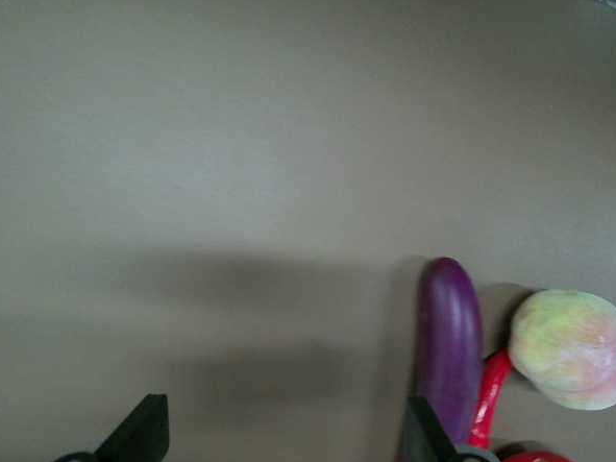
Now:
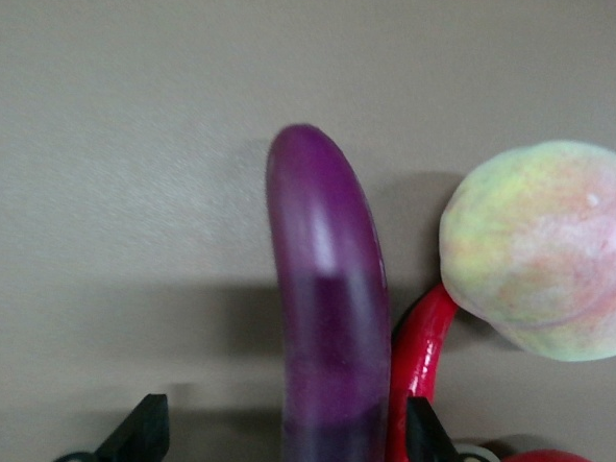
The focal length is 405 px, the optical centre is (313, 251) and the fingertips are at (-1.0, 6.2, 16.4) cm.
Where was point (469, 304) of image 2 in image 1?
[524, 370]
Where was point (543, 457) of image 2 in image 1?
[541, 456]
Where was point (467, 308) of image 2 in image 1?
[521, 371]
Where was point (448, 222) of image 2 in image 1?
[521, 325]
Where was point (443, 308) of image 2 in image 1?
[505, 366]
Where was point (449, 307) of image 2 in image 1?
[508, 366]
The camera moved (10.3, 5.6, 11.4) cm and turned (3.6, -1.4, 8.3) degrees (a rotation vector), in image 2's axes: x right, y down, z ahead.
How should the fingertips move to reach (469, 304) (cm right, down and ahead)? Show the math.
Same point in image 1: (524, 370)
Lens distortion: small
Corrected for the turn = (524, 370) rotated by (-3.6, 1.4, -8.3) degrees = (558, 366)
Shift in x = 558 - 469 = 89 px
Pixels from centre = 558 - 313 = 245 px
Depth = (focal length × move right - pixels from centre × move ahead) / shift = (405 × 10.3 - 245 × 11.4) / 89 = (4171.5 - 2793) / 89 = 1378.5 / 89 = 15.5 cm
Right of the camera = (x - centre x) × depth / focal length = (469 - 313) × 15.5 / 405 = 6.0 cm
Down from the camera = (y - centre y) × depth / focal length = (304 - 251) × 15.5 / 405 = 2.0 cm
Offset = (right, down, depth) - fingertips = (6.0, 2.0, 15.5) - (-1.0, 6.2, 16.4) = (7.0, -4.2, -0.9) cm
Would the fingertips close on that exact spot? no
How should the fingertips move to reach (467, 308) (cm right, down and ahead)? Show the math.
Same point in image 1: (521, 371)
Lens distortion: small
Corrected for the turn = (521, 371) rotated by (-3.6, 1.4, -8.3) degrees = (555, 368)
Shift in x = 555 - 467 = 88 px
Pixels from centre = 555 - 313 = 242 px
Depth = (focal length × move right - pixels from centre × move ahead) / shift = (405 × 10.3 - 242 × 11.4) / 88 = (4171.5 - 2758.8) / 88 = 1412.7 / 88 = 16.1 cm
Right of the camera = (x - centre x) × depth / focal length = (467 - 313) × 16.1 / 405 = 6.1 cm
Down from the camera = (y - centre y) × depth / focal length = (308 - 251) × 16.1 / 405 = 2.3 cm
Offset = (right, down, depth) - fingertips = (6.1, 2.3, 16.1) - (-1.0, 6.2, 16.4) = (7.1, -3.9, -0.3) cm
Would the fingertips close on that exact spot? no
